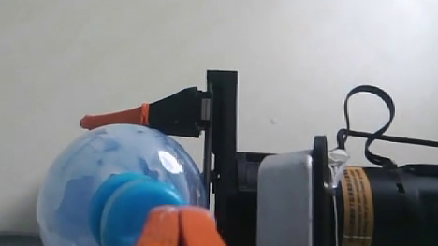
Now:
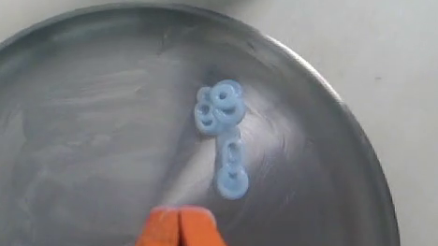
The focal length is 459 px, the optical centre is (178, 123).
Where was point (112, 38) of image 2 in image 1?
out of view
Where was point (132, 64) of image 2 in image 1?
out of view
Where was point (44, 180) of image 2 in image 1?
out of view
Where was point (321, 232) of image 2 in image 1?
out of view
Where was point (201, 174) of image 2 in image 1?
out of view
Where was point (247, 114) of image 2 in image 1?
out of view
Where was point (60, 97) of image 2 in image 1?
out of view
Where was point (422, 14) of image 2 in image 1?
out of view
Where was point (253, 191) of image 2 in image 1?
out of view
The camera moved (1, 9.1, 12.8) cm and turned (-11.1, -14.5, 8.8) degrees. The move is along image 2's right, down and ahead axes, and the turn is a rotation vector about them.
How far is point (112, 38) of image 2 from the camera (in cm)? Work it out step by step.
Same point in image 1: out of view, so can't triangulate
Estimated depth ≈ 26.5 cm
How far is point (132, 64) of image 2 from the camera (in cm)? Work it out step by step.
Same point in image 1: out of view, so can't triangulate
Estimated depth ≈ 26.4 cm
